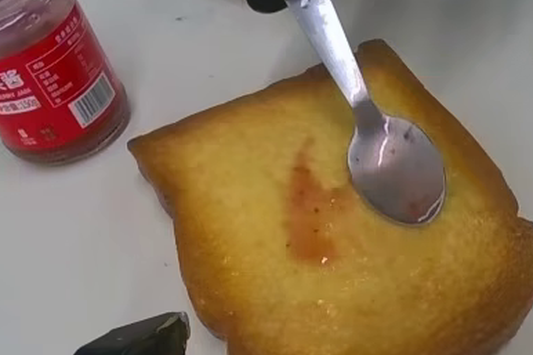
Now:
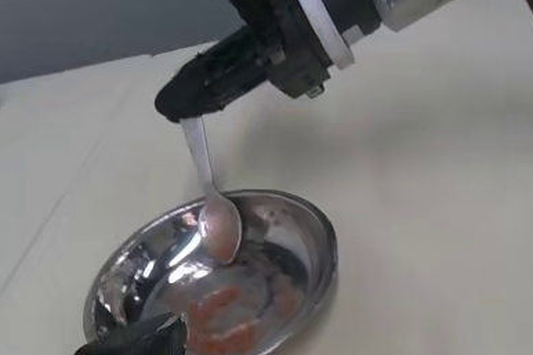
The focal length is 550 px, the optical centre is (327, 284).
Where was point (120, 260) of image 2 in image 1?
out of view
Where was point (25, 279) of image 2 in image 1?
out of view
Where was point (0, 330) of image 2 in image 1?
out of view
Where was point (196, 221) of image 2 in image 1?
out of view
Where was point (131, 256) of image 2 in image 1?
out of view
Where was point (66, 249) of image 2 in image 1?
out of view
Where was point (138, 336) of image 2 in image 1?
on the gripper
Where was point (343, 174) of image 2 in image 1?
out of view
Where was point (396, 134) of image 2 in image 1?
out of view
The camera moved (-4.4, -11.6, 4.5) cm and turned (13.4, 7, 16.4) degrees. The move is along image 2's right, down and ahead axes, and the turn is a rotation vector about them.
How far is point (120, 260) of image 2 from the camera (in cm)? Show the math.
Same point in image 1: out of view, so can't triangulate
Depth ≈ 31.7 cm
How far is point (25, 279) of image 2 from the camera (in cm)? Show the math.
Same point in image 1: out of view, so can't triangulate
Depth ≈ 36.9 cm
